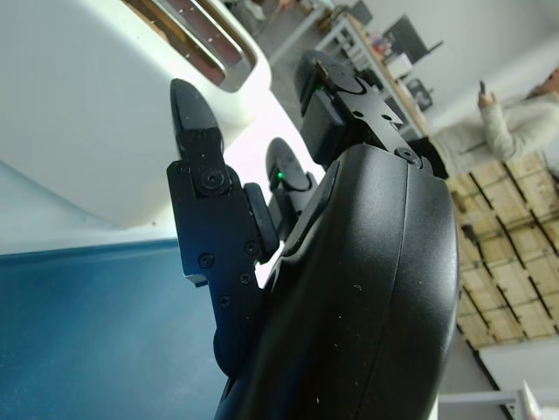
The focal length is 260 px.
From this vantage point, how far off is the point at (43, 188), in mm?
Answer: 200
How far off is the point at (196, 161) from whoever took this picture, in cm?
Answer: 8.1
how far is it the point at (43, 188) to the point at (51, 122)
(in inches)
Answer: 2.9
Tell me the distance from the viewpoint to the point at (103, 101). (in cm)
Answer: 14.3
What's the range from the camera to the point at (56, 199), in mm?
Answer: 204
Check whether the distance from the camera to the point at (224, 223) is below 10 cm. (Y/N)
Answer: Y.
